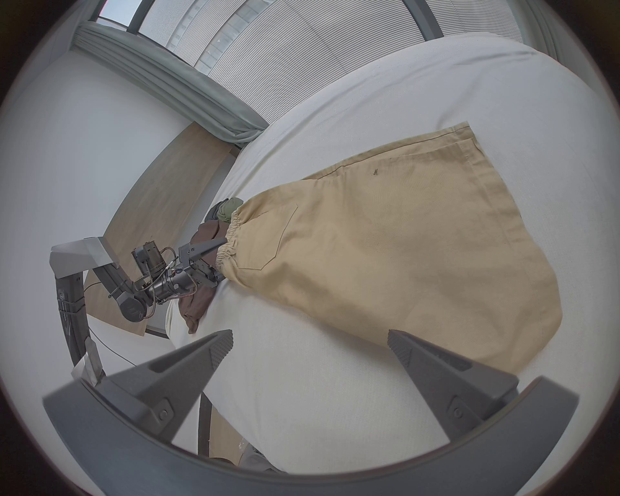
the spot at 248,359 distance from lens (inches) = 8.7
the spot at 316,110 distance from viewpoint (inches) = 20.8
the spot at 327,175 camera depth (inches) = 11.1
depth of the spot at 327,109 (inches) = 18.7
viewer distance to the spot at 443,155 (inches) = 6.2
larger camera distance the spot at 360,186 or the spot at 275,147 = spot at 275,147
